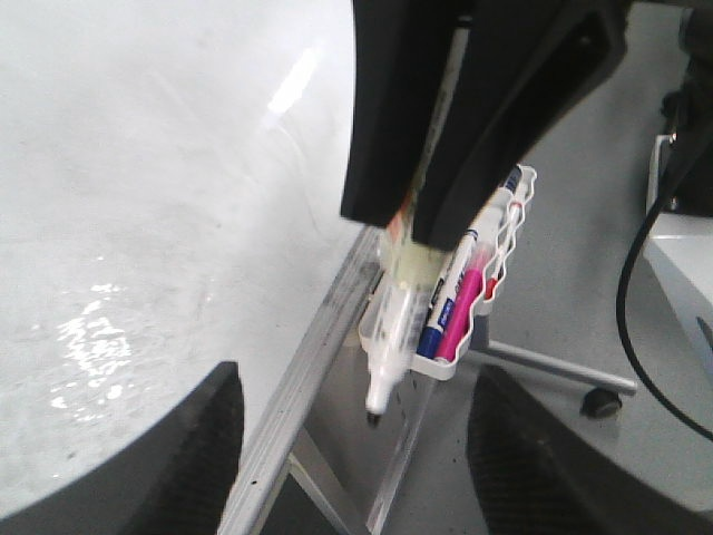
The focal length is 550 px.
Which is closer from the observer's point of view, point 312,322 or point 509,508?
point 509,508

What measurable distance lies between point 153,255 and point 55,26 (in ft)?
0.37

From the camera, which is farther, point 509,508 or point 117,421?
point 117,421

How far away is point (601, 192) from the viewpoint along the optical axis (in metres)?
1.42

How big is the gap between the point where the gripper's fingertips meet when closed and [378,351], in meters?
0.05

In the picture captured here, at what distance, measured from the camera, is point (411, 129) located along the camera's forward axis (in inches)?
5.51

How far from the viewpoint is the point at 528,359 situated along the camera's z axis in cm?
115.6

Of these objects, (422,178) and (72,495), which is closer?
(72,495)

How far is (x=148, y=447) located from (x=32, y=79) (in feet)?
0.73

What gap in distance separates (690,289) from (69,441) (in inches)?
15.56

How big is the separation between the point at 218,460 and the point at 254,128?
23.2 cm

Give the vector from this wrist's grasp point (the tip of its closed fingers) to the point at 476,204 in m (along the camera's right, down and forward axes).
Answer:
(0.031, -0.043, 0.024)

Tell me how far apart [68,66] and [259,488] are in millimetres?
211

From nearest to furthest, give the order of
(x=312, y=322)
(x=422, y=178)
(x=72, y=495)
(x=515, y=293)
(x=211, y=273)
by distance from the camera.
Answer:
(x=72, y=495), (x=422, y=178), (x=211, y=273), (x=312, y=322), (x=515, y=293)

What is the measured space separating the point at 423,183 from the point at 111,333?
16.5 cm

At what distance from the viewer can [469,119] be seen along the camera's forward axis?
0.13 meters

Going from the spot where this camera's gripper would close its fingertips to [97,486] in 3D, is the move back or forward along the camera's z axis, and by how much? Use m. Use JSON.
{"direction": "back", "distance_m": 0.048}

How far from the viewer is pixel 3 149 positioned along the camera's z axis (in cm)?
23.0

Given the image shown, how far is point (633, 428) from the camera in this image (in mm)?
1094

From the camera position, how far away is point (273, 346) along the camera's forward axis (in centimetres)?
27.7

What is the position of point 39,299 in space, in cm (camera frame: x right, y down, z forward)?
(-12.8, 2.2, 22.4)

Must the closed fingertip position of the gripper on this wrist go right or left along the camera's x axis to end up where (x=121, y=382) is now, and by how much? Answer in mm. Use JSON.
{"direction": "left", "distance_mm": 99}

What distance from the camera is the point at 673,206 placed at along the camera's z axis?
0.41 meters

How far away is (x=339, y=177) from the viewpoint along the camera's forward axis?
1.078 ft

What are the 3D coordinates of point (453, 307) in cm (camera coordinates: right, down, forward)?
(8.3, 5.3, 47.2)

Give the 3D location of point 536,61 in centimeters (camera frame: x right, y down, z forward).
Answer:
(3.9, -4.0, 12.0)

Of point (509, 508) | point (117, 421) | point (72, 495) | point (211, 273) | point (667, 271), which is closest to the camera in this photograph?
point (72, 495)
